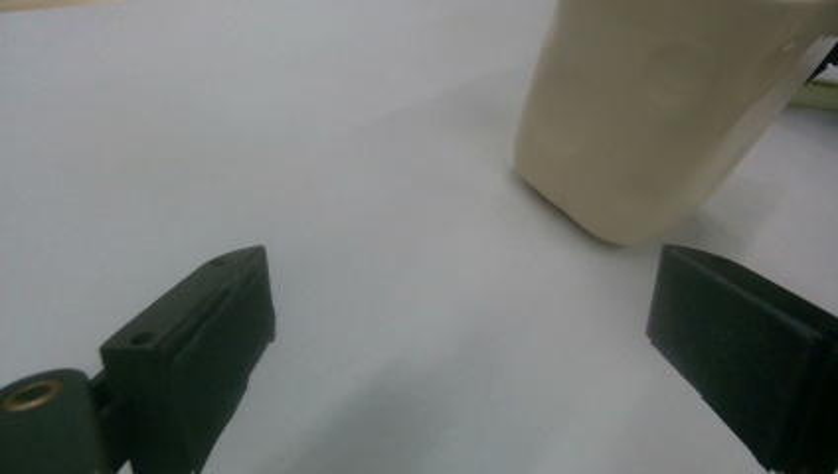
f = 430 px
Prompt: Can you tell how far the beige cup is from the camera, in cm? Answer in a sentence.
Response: Its depth is about 15.1 centimetres.

